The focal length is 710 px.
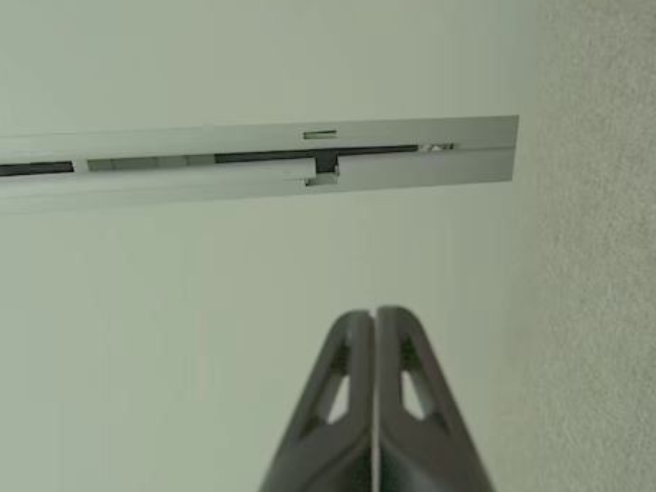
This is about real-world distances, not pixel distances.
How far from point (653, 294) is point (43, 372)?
0.808m

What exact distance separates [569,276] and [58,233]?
622mm

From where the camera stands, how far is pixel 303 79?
0.732 m

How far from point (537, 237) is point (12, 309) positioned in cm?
67.6

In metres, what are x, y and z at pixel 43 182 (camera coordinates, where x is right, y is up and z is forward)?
(-0.302, 0.067, 0.758)

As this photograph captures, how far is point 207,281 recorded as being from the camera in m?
0.840

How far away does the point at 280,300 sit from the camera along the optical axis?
0.859 metres

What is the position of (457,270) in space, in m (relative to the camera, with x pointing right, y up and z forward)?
(0.155, -0.029, 0.853)

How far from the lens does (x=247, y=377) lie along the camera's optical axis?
914 millimetres

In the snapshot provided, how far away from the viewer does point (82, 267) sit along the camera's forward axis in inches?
32.28

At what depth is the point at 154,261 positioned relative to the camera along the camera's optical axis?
0.822 metres

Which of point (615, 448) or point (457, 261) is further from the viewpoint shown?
point (457, 261)

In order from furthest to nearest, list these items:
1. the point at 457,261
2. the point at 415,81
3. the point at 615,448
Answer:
1. the point at 457,261
2. the point at 415,81
3. the point at 615,448

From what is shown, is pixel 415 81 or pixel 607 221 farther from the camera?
pixel 415 81

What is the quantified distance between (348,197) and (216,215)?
15.0 cm

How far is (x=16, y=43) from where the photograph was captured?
2.287 feet

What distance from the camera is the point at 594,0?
30.5 centimetres

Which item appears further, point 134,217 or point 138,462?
point 138,462

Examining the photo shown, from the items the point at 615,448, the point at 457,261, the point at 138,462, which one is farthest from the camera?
the point at 138,462

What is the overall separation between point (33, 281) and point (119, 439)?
263 millimetres

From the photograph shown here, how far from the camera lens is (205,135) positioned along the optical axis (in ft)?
2.471

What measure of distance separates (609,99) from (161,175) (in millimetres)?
564

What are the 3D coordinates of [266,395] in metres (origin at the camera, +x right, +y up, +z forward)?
(-0.083, -0.197, 0.931)
